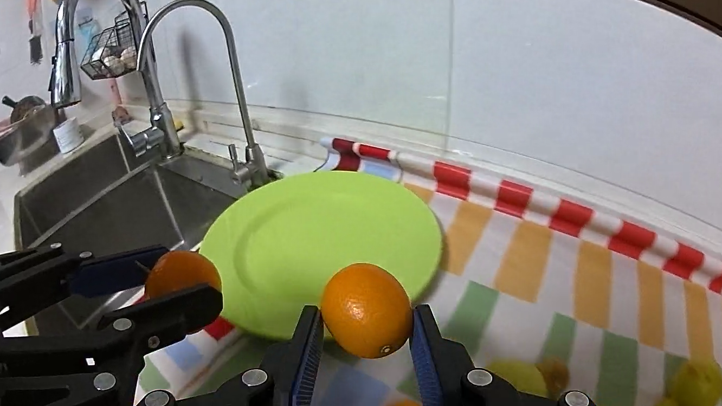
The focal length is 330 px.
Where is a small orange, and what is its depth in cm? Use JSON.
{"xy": [365, 307], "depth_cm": 10.9}
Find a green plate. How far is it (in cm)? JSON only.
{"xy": [281, 241], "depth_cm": 31.2}
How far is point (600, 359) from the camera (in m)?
0.193
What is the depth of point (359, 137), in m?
0.406
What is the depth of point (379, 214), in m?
0.333
